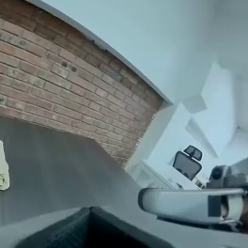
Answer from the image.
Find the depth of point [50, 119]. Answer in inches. 35.4 inches.
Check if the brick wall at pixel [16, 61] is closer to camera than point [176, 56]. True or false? True.
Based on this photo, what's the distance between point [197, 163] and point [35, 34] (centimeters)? 276.8 centimeters.
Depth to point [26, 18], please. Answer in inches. 23.2 inches.
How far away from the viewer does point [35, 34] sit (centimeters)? 65.5 centimeters.
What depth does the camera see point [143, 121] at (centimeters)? 155.6 centimeters.
